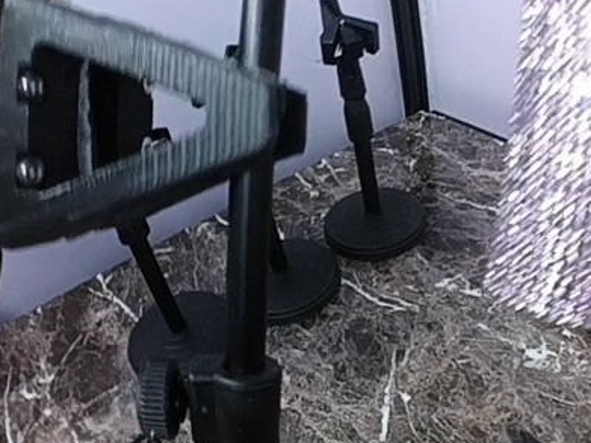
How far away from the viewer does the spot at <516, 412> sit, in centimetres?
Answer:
33.8 centimetres.
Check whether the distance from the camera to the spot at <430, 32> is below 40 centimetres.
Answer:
Nope.
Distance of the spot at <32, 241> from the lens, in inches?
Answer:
4.8 inches.
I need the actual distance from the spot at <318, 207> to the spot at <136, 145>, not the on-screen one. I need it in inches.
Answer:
17.9 inches.
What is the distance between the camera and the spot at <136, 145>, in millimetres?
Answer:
151 millimetres.
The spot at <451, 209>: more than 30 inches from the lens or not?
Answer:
Nope.
